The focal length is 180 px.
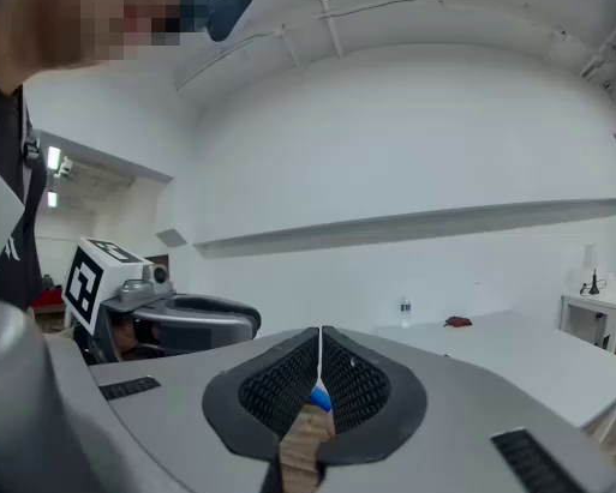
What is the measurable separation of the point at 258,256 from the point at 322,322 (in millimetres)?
677

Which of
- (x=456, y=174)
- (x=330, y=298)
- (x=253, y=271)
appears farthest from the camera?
(x=253, y=271)

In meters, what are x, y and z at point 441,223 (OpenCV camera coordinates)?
(0.817, -0.134, 0.954)

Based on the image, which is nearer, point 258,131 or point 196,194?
point 258,131

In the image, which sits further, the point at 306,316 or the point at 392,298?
the point at 306,316

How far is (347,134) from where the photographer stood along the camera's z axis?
3.378 ft

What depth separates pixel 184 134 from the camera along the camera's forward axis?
142.1 cm

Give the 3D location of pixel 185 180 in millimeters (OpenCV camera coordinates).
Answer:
(-1140, -602, 1444)

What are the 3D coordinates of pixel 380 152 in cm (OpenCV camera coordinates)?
(43.0, -55.9, 96.1)

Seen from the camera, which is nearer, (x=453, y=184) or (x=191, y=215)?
(x=453, y=184)

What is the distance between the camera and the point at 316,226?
1.113 metres

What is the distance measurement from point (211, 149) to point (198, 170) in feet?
0.790

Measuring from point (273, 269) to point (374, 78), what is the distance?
1.611 meters

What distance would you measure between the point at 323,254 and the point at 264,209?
509 mm

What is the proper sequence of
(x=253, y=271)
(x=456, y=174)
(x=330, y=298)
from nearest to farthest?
(x=456, y=174) → (x=330, y=298) → (x=253, y=271)

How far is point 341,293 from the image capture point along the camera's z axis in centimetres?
116.2

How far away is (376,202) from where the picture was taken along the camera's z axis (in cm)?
96.4

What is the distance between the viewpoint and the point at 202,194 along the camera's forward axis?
145.7 cm

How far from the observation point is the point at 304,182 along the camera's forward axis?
1120 millimetres

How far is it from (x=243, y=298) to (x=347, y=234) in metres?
0.975

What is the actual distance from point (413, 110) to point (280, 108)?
3.240ft

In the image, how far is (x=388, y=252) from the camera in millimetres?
1064

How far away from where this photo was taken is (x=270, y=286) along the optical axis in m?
1.338
